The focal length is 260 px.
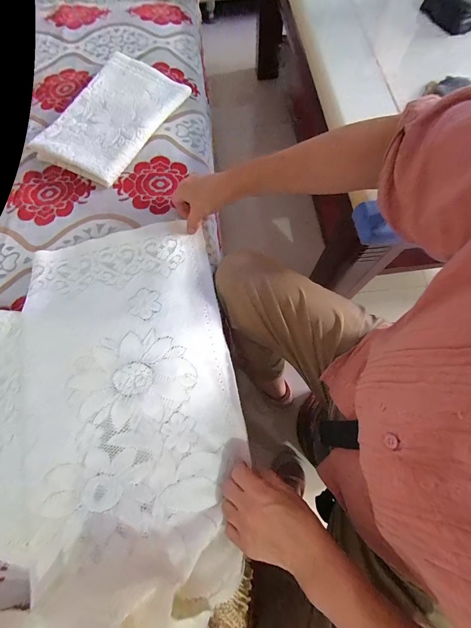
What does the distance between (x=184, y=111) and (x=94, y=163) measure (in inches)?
9.92

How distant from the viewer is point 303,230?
3.303ft

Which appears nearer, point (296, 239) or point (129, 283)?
point (129, 283)

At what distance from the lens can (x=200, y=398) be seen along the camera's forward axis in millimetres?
394

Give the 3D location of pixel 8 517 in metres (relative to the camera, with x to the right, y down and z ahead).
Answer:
(-0.278, 0.250, 0.320)

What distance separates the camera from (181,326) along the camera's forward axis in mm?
428

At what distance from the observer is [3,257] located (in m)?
0.481

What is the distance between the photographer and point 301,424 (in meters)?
0.743

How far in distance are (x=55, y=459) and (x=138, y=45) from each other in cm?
91.0

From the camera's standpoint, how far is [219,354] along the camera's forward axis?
42.9 centimetres

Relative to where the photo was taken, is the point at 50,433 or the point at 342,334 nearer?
the point at 50,433

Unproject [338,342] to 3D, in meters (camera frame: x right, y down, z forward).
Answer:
(0.175, 0.048, 0.442)

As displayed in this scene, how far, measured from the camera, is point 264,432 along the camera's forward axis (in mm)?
1176

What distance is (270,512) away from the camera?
31.0 centimetres

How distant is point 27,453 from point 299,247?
1.001 meters

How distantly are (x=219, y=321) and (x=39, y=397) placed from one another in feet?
0.917

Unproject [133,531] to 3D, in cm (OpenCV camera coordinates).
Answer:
(-12.9, 27.4, 32.9)

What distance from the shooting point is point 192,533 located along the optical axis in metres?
0.335

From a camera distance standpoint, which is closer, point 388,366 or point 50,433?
point 388,366

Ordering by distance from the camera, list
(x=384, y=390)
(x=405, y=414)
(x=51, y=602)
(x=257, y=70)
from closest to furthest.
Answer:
(x=405, y=414)
(x=384, y=390)
(x=51, y=602)
(x=257, y=70)

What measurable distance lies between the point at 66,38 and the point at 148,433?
3.175 ft

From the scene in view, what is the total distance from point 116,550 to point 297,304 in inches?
16.05

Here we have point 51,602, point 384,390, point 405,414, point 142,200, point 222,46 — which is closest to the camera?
point 405,414
